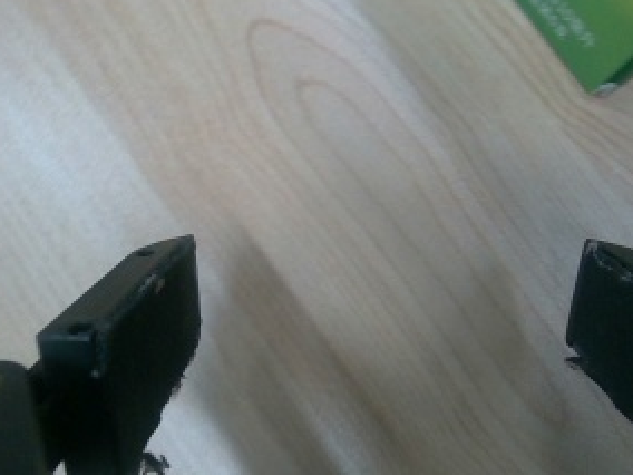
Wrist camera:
**how far is pixel (x=16, y=50) from pixel (x=34, y=99) in real life
I need it in mm. Number only.**
15

**how far is pixel (x=128, y=130) from pixel (x=154, y=291) in real life
I need it in mm. Number only.**
63

**how far is pixel (x=324, y=400) from pixel (x=246, y=335) in real life
I need it in mm. Number only.**
24

**distance from camera to pixel (x=34, y=99) (mm)? Number only.**
127

